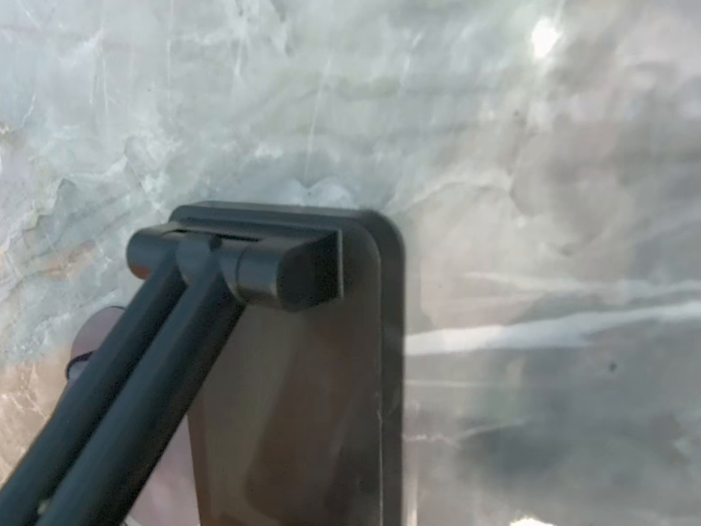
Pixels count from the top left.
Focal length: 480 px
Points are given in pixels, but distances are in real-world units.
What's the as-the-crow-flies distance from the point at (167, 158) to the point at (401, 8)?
8.2 centimeters
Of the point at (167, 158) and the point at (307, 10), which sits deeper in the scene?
the point at (167, 158)
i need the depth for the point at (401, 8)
9.7 centimeters
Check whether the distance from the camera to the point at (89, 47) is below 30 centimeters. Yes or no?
yes
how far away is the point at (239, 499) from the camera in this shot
14.5 centimeters
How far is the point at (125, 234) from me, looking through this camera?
16.6 centimeters
